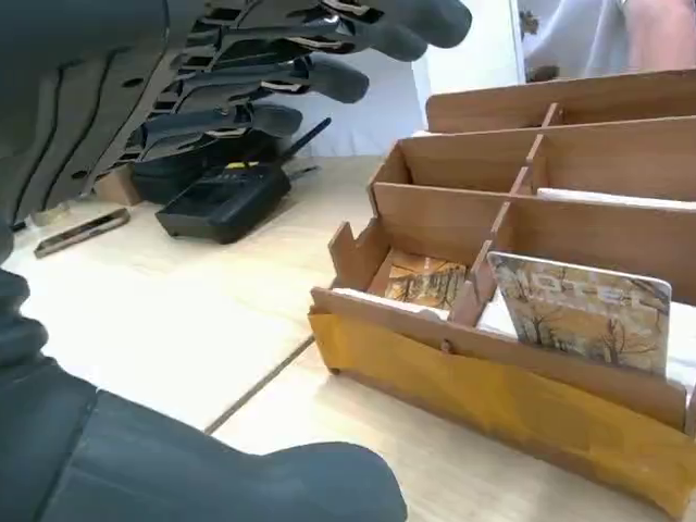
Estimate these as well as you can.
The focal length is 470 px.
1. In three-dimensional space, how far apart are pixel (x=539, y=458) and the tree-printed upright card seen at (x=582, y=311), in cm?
Around 10.3 cm, point to point.
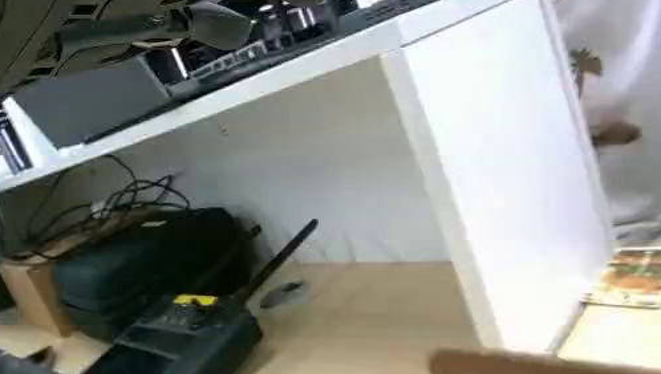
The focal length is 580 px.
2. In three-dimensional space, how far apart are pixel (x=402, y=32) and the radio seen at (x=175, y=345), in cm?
Around 36.6 cm, point to point.
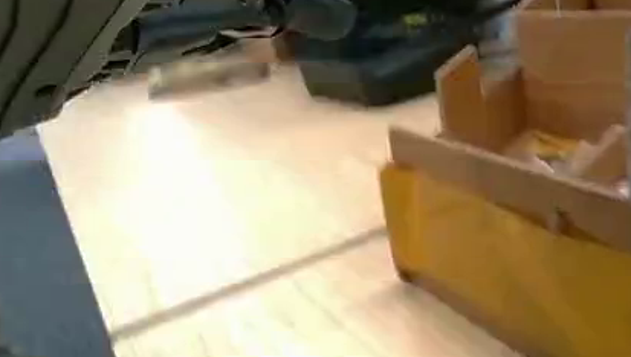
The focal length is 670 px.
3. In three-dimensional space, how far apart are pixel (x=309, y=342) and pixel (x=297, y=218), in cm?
Around 14.0 cm, point to point.
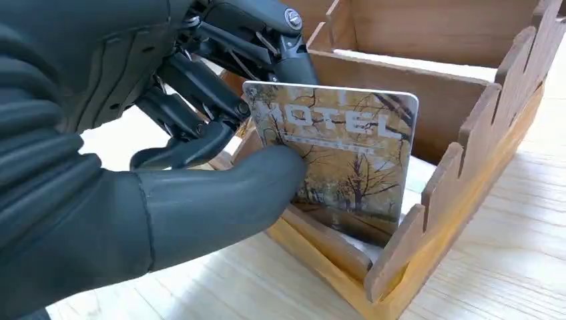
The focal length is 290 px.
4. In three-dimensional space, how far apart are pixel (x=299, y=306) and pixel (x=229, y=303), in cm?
Around 4.4 cm, point to point.
